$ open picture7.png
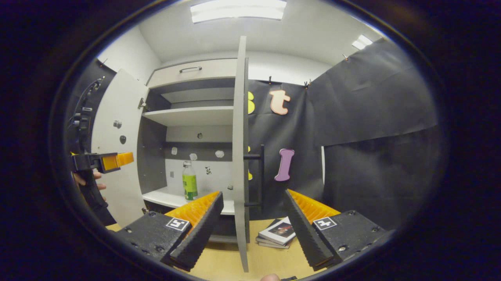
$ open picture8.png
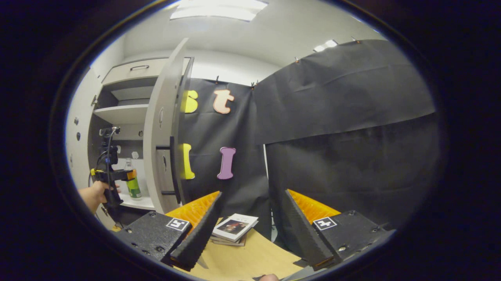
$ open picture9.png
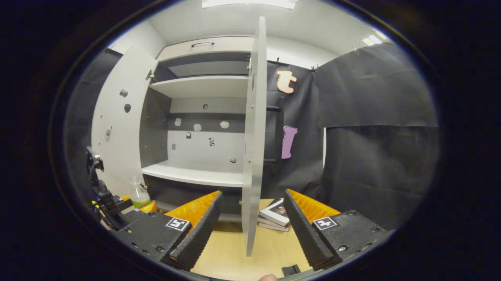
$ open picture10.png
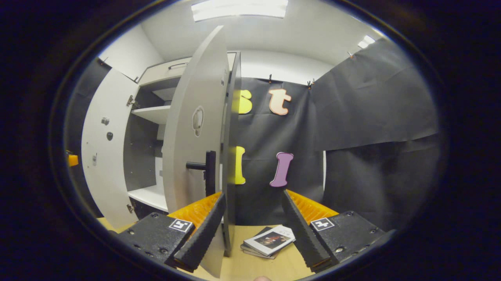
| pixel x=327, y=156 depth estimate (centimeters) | 79.6 |
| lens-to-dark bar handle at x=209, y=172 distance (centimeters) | 13.2 |
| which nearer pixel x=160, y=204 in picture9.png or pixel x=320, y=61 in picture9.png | pixel x=160, y=204 in picture9.png |
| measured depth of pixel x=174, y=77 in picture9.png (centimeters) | 57.5 |
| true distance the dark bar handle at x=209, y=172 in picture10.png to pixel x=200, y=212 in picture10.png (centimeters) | 5.4 |
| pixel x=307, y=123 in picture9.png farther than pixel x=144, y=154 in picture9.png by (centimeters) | 61.4 |
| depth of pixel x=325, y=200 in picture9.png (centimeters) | 77.4 |
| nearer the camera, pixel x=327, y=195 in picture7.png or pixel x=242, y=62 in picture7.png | pixel x=242, y=62 in picture7.png |
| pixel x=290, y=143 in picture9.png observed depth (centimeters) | 104.7 |
